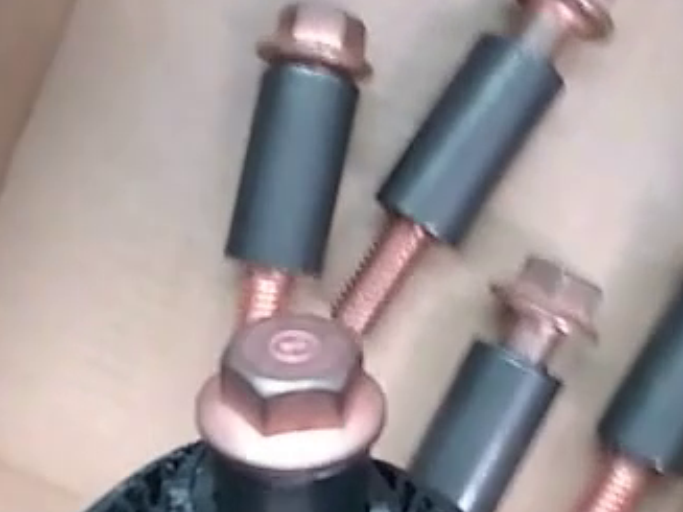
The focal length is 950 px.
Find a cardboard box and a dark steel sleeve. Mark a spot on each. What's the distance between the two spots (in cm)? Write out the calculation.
Cardboard box: pixel (5, 322), depth ≈ 17.9 cm
Dark steel sleeve: pixel (506, 86), depth ≈ 15.6 cm
Offset in the image plane ≈ 9.8 cm
Depth offset = 17.9 − 15.6 = 2.3 cm
Distance = √(offset in the image plane² + depth offset²) = √(9.8² + 2.3²) = 10.1 cm
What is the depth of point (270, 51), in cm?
16.3
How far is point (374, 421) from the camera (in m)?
0.108
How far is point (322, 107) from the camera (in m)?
0.159
